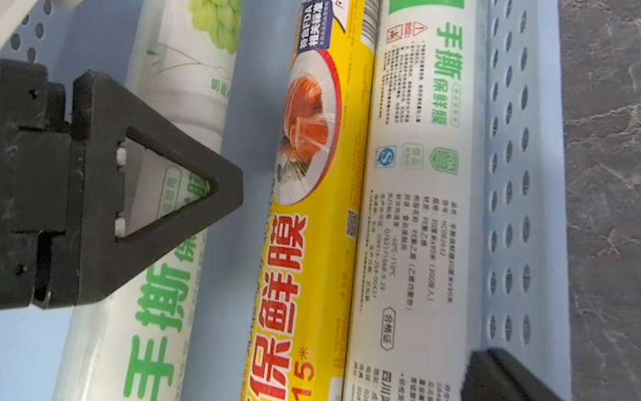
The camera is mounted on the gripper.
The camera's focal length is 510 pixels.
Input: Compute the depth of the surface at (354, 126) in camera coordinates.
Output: around 23.2 cm
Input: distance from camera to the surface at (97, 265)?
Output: around 14.8 cm
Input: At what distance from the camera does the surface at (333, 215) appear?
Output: around 22.2 cm
